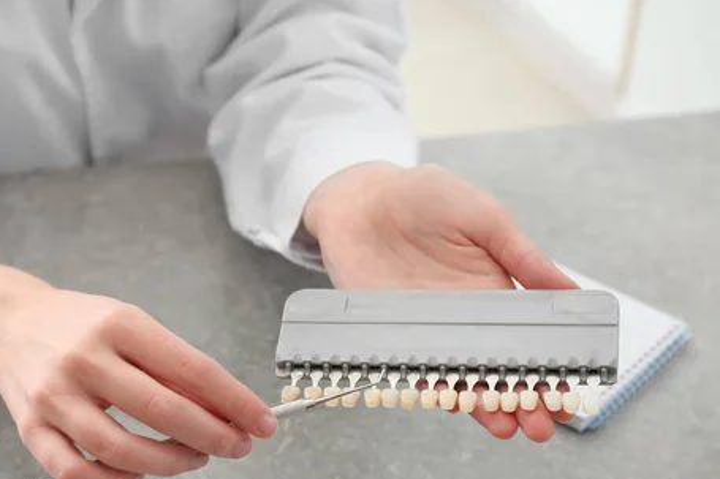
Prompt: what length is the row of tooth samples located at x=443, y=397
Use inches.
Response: ~6.3 inches

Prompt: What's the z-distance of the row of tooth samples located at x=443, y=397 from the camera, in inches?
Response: ~31.5 inches

